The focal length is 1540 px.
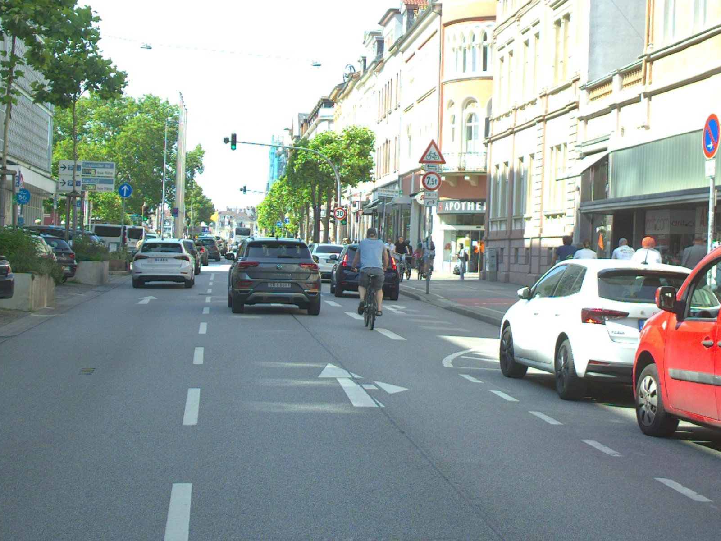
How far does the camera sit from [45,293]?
30116 millimetres

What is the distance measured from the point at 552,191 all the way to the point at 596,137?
20.8ft

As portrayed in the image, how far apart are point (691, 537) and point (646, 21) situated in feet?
135

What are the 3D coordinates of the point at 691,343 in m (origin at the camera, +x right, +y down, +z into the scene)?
(2.63, 0.57, 12.30)

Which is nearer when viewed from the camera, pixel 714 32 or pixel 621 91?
pixel 714 32

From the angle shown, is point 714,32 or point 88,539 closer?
point 88,539

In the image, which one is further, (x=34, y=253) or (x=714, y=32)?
(x=714, y=32)

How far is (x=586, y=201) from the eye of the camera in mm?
48723

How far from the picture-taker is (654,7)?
157 feet

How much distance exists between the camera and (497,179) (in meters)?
76.5

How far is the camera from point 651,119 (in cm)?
4143

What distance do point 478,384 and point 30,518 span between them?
9.08 meters

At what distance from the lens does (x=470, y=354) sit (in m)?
21.8

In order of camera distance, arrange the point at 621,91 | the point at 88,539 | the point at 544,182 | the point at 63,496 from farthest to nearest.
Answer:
the point at 544,182, the point at 621,91, the point at 63,496, the point at 88,539

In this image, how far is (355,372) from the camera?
17.5 metres

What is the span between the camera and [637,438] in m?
12.8

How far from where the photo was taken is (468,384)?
55.5ft

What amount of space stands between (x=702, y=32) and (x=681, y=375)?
26.3m

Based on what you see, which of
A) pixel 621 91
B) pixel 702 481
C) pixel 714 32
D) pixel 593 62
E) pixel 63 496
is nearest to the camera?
pixel 63 496

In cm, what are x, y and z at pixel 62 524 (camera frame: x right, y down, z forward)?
(-159, 135, 821)

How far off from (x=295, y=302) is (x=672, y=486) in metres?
20.4

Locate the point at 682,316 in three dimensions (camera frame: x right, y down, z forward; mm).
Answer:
(2610, 373, 12554)

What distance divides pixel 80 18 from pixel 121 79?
16.2 meters
